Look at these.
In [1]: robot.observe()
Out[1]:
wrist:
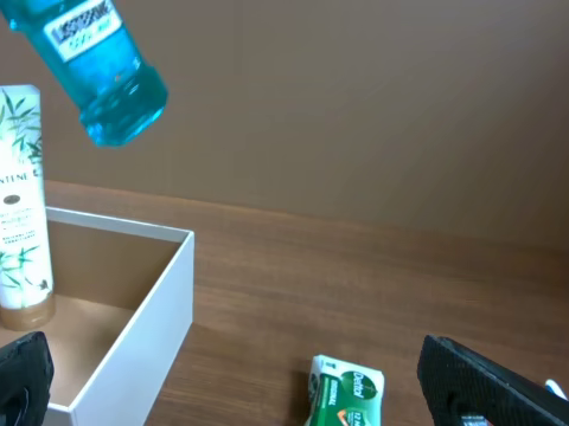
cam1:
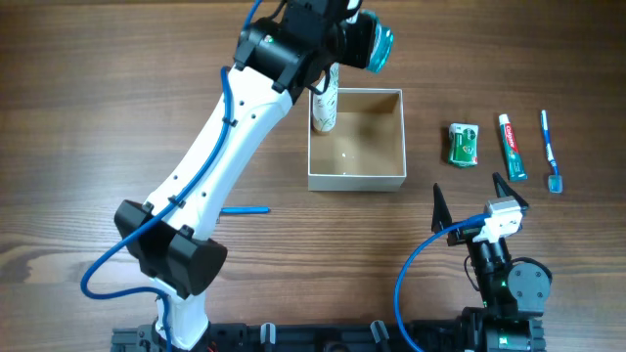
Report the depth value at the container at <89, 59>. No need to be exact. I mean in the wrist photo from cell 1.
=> 0.26 m.
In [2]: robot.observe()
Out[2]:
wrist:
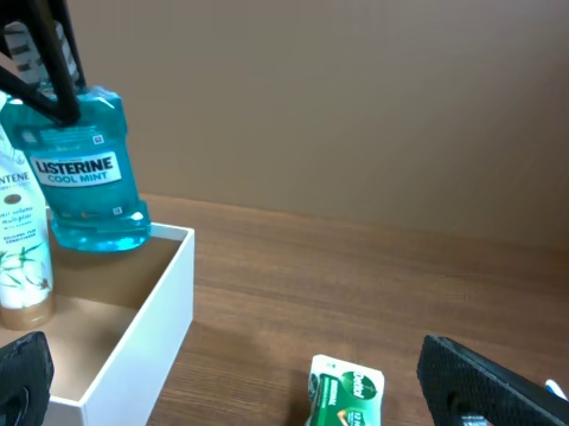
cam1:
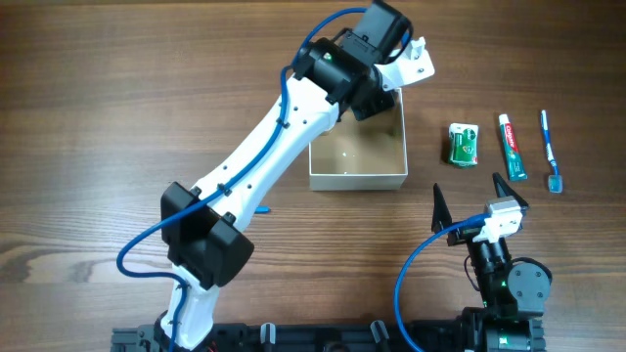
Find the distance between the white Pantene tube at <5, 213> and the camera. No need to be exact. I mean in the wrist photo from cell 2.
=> 0.28 m.
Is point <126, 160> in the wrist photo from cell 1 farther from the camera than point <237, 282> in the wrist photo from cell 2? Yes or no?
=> Yes.
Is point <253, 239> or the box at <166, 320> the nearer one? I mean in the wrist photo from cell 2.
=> The box at <166, 320>.
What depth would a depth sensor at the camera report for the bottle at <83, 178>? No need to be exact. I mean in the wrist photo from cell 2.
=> 0.25 m.
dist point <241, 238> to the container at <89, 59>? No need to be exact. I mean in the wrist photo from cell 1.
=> 0.33 m.
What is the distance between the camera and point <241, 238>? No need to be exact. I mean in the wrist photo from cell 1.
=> 0.54 m.
